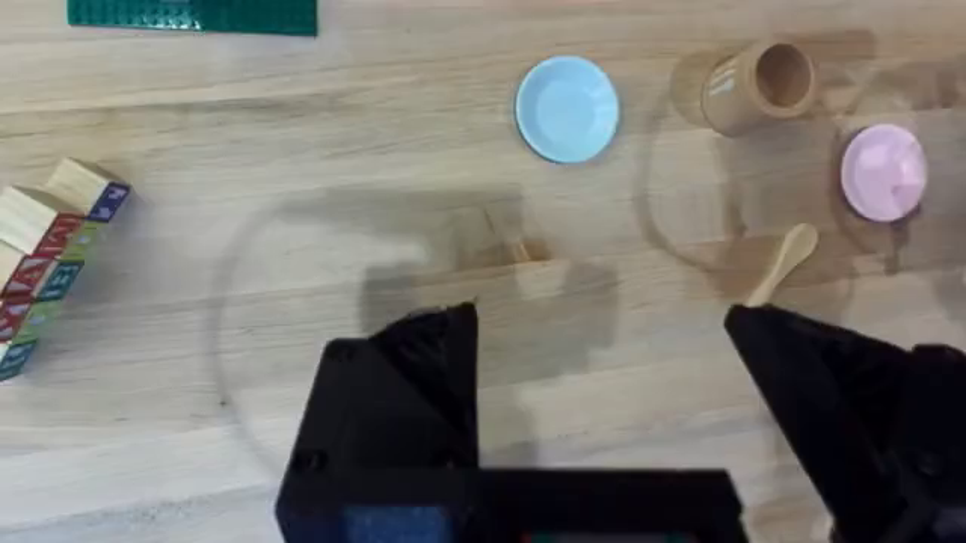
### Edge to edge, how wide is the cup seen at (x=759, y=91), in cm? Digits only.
5.4

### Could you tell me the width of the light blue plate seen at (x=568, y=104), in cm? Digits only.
7.8

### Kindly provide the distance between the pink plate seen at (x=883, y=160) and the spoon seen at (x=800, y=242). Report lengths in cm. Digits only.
10.0

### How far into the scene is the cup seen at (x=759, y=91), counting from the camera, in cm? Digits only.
42.2

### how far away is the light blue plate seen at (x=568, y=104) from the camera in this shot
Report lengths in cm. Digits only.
41.9

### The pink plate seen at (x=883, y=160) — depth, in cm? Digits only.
45.7

